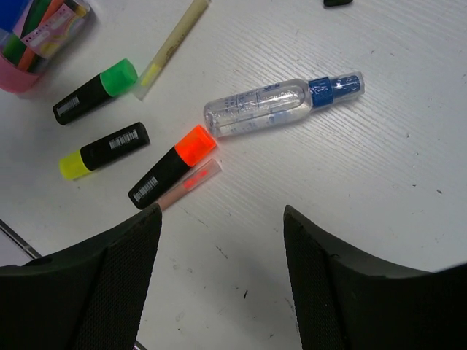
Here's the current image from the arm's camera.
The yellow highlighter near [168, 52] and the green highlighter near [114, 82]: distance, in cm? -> About 6.2cm.
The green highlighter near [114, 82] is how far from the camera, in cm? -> About 28.4cm.
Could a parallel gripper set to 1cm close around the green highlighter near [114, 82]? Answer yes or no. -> No.
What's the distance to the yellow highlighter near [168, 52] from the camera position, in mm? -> About 278mm.
